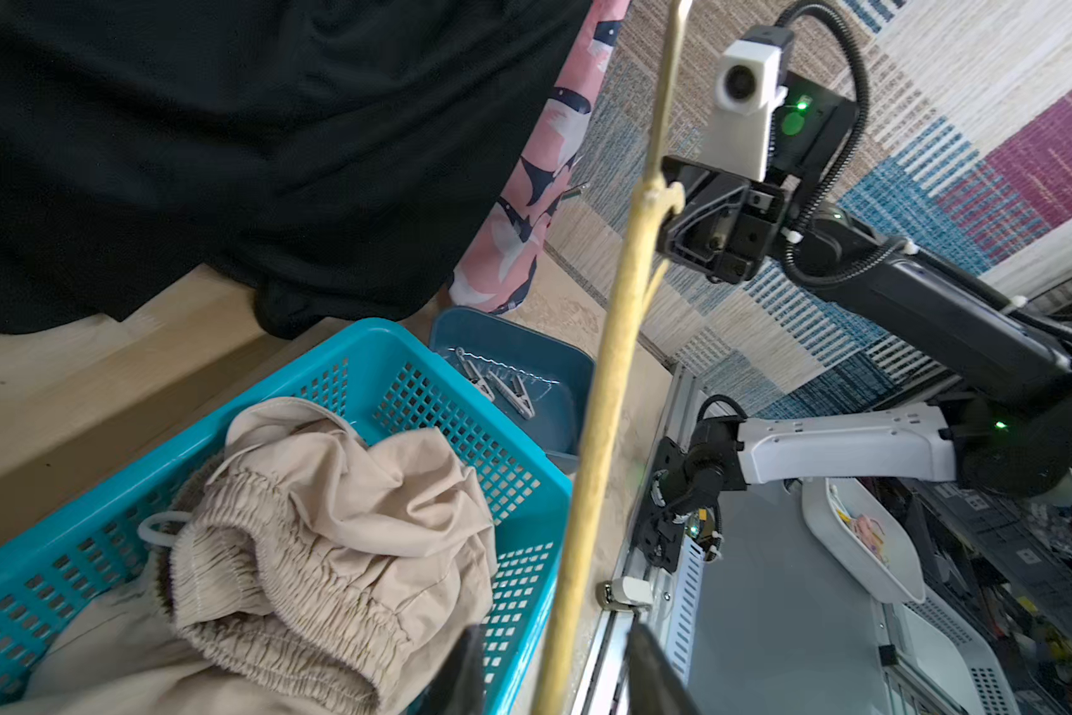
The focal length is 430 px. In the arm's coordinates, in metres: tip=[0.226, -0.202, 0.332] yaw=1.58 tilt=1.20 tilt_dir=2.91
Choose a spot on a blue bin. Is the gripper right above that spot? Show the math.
Blue bin: pixel (368, 373)
Where the gripper would land: (368, 680)
Error right in the image ≈ -0.049 m
Error up in the image ≈ 0.208 m
Image right, in the arm's axes = (cos(yaw), sin(yaw)) = (cos(1.58), sin(1.58)) = (-0.009, 1.000)
Image up, in the arm's axes = (-sin(yaw), cos(yaw)) = (-1.000, -0.009)
Move = error right × image right + error up × image up = -0.049 × (-0.009, 1.000) + 0.208 × (-1.000, -0.009) = (-0.208, -0.051) m
Target = tip + move = (0.226, -0.202) + (-0.208, -0.051) = (0.018, -0.253) m
Distance to move = √((-0.208)² + (-0.051)²) = 0.214 m
Lined up (within 0.02 m)? 0.214 ≥ 0.02, so no
